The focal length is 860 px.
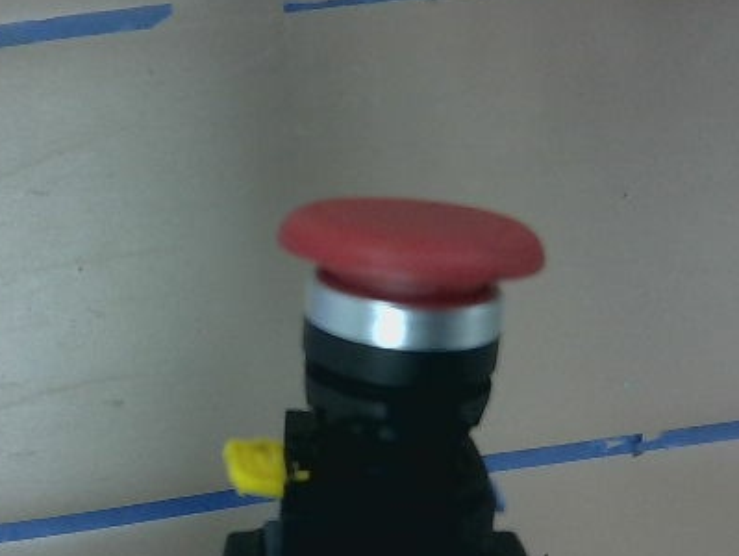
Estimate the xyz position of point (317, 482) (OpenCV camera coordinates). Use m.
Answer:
(-0.008, 0.033, 0.139)

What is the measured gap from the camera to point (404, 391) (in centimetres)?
13.8

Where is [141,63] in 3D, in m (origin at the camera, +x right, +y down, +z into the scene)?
(-0.106, -0.099, 0.391)

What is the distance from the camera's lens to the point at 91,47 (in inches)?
15.23

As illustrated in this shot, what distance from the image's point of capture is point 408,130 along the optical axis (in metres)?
0.414

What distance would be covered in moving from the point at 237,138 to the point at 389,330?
0.283 meters

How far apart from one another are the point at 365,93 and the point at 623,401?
0.205m

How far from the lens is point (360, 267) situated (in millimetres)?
139

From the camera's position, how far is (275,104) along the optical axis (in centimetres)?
40.3

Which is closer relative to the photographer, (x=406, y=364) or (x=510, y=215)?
(x=406, y=364)

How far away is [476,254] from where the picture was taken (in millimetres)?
142

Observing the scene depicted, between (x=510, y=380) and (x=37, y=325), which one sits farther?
(x=510, y=380)

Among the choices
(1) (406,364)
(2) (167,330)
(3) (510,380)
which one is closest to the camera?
(1) (406,364)

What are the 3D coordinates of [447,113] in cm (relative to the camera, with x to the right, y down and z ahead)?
(3.7, -7.9, 41.5)

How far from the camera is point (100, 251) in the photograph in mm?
404

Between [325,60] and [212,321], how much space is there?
13.7 cm

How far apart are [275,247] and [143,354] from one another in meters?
0.084

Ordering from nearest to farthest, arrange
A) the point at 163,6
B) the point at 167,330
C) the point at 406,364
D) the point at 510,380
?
the point at 406,364 < the point at 163,6 < the point at 167,330 < the point at 510,380

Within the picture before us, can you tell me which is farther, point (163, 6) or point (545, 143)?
point (545, 143)

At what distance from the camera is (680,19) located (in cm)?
42.2

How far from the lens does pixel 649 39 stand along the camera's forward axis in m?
0.422

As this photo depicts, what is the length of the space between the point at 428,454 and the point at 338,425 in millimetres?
15
